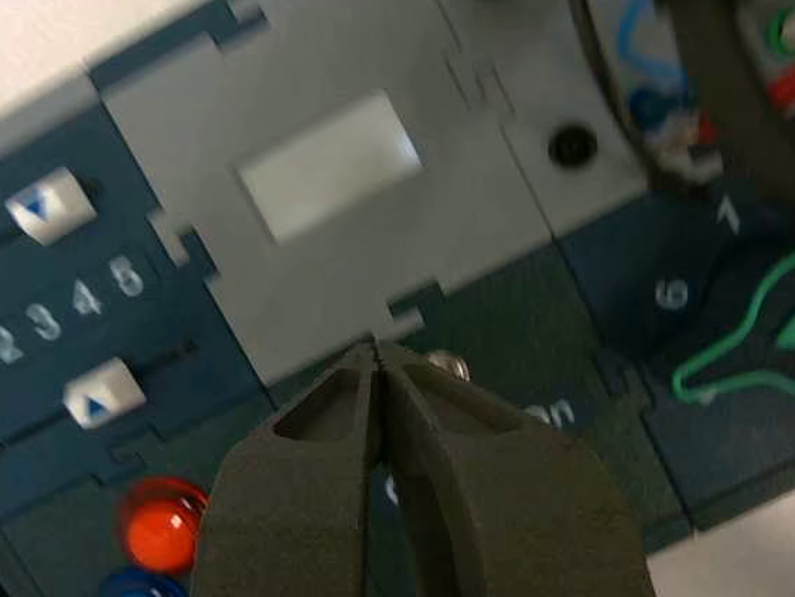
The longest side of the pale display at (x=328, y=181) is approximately 1.9 in.
